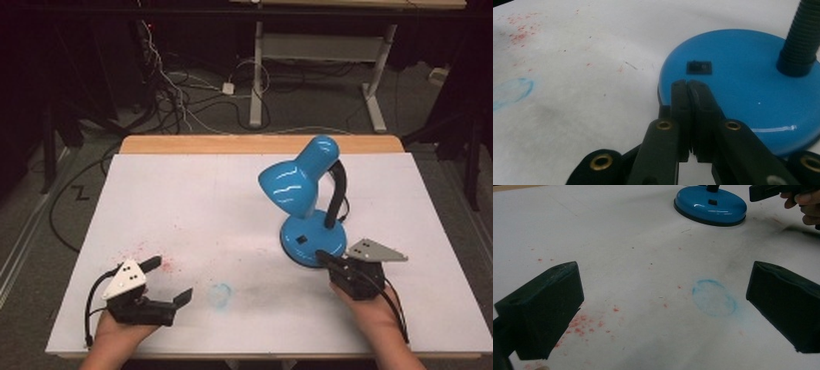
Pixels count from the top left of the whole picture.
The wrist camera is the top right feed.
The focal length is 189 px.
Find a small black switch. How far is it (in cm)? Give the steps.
Location: (699, 67)
Edge pixels: (687, 67), (711, 67)
Apparent span = 711 - 687 = 24 px
Real span ≈ 2.0 cm
Depth = focal length * real span / apparent span = 189 * 2.0 / 24 = 15.8 cm
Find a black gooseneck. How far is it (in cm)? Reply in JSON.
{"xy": [812, 25], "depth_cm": 11.7}
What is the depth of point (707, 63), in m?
0.162
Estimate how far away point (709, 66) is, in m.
0.159
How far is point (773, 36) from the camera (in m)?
0.183
